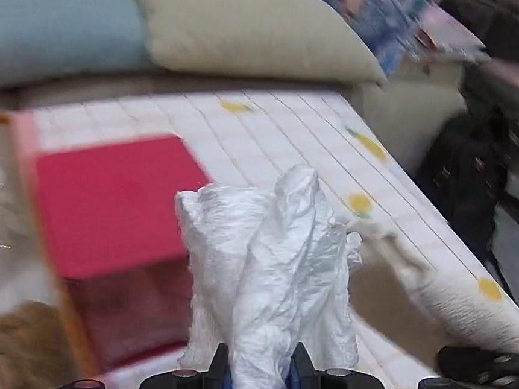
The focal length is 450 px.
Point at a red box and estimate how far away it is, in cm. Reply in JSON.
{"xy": [105, 202], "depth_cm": 26.9}
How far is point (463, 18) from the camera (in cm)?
166.2
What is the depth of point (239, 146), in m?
0.57
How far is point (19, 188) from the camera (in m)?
0.29
